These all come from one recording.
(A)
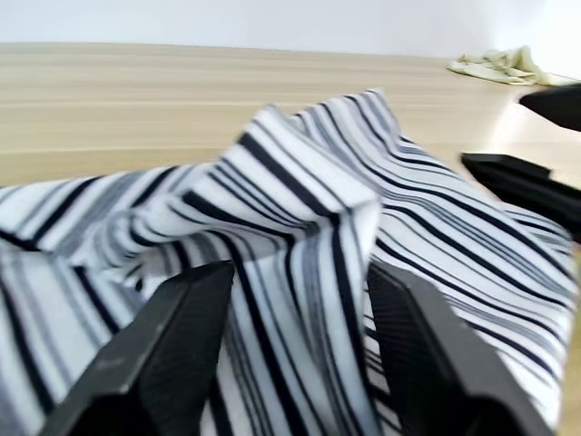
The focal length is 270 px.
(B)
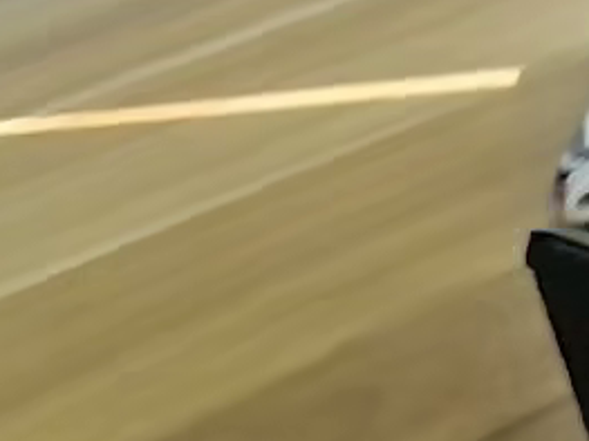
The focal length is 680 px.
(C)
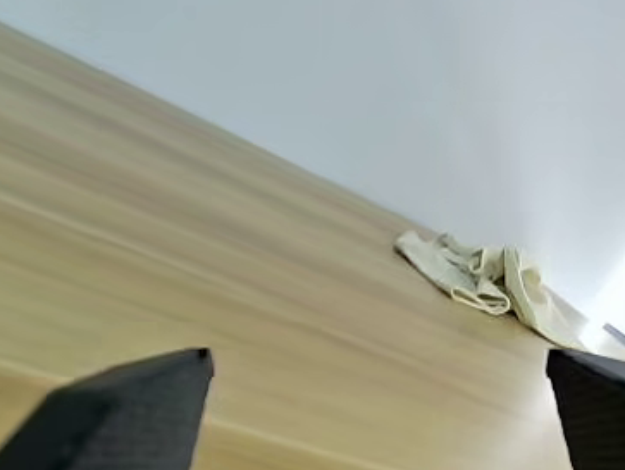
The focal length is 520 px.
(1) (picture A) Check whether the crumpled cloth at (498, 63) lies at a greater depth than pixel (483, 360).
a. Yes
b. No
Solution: a.
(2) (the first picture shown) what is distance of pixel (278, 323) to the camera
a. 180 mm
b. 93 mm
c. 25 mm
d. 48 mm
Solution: b.
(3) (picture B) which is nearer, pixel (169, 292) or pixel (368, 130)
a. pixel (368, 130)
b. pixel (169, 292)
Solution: b.
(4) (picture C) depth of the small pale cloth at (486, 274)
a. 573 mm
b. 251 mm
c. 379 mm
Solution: a.
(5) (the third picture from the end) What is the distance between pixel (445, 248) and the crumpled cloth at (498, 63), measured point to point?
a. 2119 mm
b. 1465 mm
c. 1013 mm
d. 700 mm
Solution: d.
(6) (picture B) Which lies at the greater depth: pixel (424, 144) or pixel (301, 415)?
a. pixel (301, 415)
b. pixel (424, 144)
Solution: b.
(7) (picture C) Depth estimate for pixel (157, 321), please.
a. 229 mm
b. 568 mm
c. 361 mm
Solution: a.
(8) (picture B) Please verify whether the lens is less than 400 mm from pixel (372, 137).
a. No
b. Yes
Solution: b.
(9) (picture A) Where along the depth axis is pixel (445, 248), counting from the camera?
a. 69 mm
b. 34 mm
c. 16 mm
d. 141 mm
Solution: d.
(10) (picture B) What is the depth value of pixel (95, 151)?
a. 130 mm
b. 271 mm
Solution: b.
